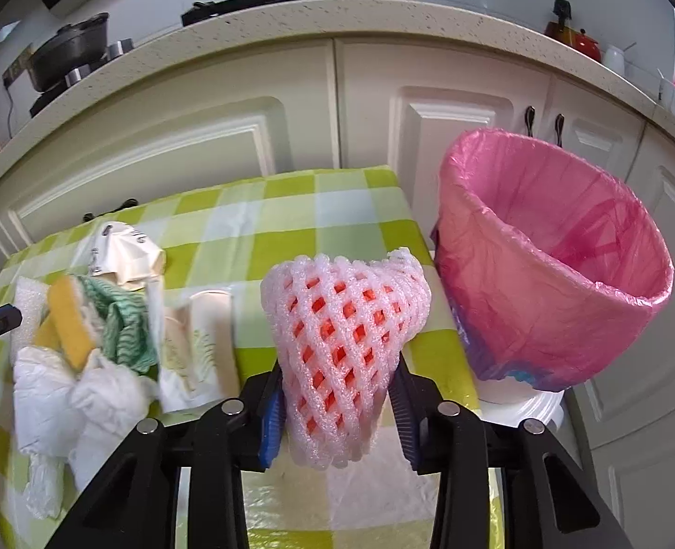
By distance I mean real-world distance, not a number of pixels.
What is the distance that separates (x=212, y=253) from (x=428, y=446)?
0.23m

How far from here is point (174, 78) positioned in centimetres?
22.9

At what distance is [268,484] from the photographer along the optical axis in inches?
4.84

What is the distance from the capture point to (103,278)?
0.19 m

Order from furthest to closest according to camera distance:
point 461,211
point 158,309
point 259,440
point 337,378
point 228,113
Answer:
point 228,113 → point 461,211 → point 158,309 → point 337,378 → point 259,440

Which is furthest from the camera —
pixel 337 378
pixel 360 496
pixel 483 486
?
pixel 360 496

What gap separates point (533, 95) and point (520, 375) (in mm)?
354

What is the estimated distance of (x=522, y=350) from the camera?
0.17 metres

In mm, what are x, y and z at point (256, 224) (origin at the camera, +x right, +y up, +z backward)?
(-77, 47, -265)

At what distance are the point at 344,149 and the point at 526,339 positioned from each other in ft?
0.95

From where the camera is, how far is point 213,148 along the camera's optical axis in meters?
0.31

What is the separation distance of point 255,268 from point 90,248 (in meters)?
0.17

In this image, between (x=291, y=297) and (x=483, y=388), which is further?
(x=483, y=388)

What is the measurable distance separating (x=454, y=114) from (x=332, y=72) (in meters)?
0.16

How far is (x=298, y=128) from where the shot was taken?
0.31 meters

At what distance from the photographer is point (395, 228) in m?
0.25

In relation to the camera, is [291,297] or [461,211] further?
[461,211]

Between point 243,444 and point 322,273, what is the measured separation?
6.6cm

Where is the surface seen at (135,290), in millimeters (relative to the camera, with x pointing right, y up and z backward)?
(-182, -13, -215)

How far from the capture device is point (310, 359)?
0.315 feet

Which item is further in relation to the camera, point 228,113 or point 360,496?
point 228,113

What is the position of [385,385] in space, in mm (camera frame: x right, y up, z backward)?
(17, -41, -99)

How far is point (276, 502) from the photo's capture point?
0.12m
